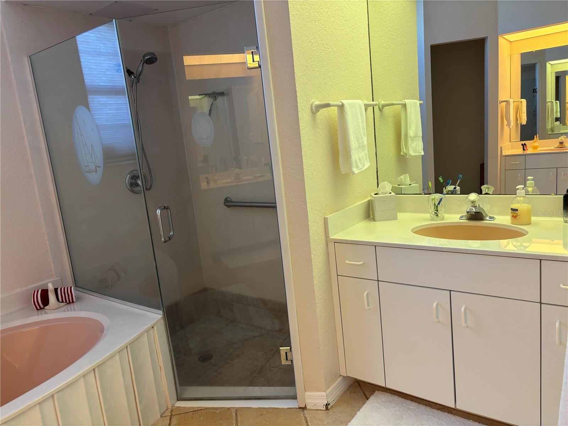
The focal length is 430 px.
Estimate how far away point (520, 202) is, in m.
1.753
